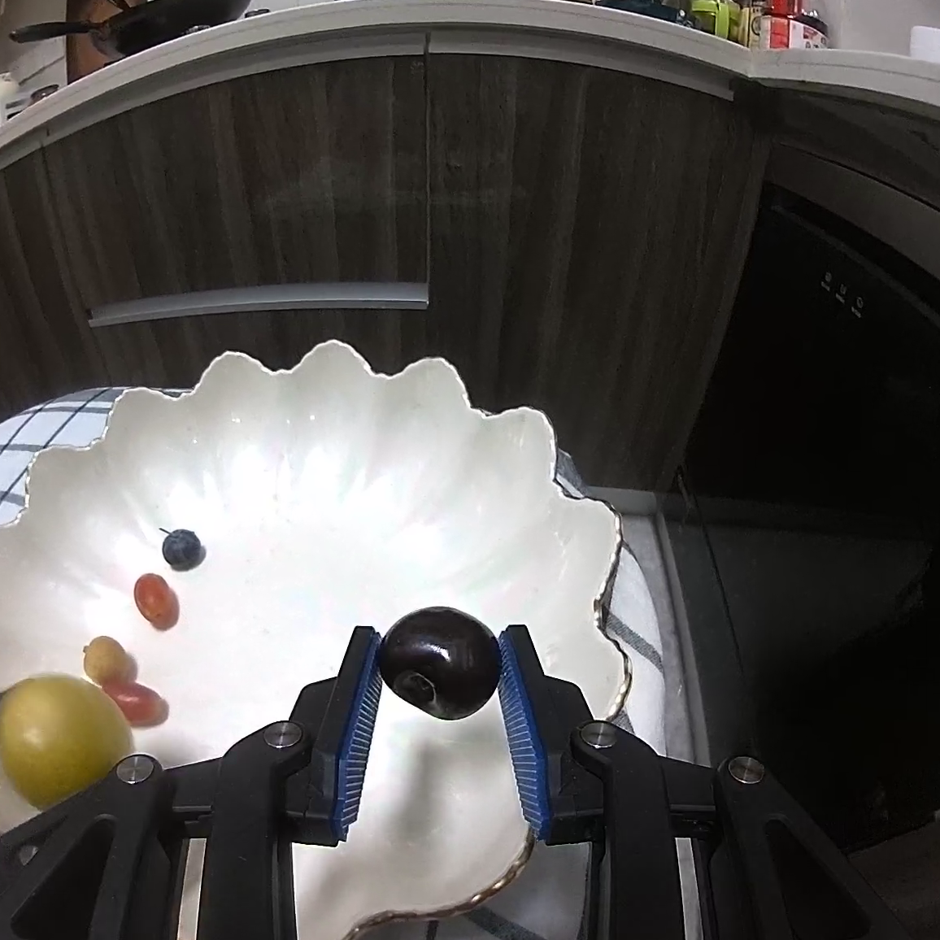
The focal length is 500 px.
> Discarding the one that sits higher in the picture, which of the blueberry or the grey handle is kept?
the blueberry
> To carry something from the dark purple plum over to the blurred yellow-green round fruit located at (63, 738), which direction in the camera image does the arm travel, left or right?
left
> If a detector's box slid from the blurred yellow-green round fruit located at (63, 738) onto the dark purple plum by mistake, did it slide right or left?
right
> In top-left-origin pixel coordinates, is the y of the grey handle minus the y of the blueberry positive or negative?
negative
